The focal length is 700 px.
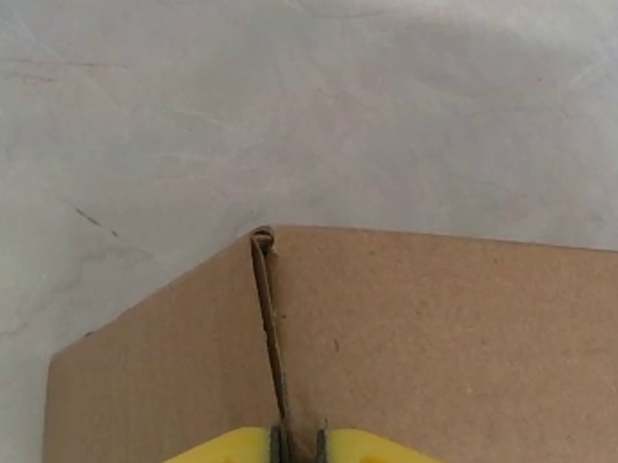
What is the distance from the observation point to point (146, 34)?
0.883 feet

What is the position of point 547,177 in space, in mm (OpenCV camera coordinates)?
(127, -29, 374)

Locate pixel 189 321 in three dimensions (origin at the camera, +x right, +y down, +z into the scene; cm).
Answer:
(-2.2, 1.6, 12.8)

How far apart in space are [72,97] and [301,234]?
0.170 meters

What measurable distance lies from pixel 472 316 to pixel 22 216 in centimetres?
16.7

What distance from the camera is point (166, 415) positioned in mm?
136

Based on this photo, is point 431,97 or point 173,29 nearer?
point 173,29

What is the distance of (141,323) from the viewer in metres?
0.153

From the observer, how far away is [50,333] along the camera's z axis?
0.227 m

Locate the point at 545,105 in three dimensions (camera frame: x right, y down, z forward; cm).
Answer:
(13.1, -7.0, 38.6)

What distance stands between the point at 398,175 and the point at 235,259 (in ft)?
0.711

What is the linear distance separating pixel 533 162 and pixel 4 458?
0.932 ft

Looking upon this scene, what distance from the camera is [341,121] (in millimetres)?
309

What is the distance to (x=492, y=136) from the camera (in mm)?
358

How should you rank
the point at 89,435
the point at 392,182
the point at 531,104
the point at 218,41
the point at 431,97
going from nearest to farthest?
the point at 89,435
the point at 218,41
the point at 392,182
the point at 431,97
the point at 531,104

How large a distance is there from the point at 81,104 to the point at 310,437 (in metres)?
0.187

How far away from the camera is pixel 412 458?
81 mm

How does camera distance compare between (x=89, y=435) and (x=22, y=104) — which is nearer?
(x=89, y=435)

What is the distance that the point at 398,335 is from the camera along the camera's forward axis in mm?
111

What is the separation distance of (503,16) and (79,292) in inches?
10.88

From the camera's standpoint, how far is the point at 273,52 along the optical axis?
298 mm

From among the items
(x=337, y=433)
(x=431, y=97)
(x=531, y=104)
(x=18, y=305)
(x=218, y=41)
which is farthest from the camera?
(x=531, y=104)
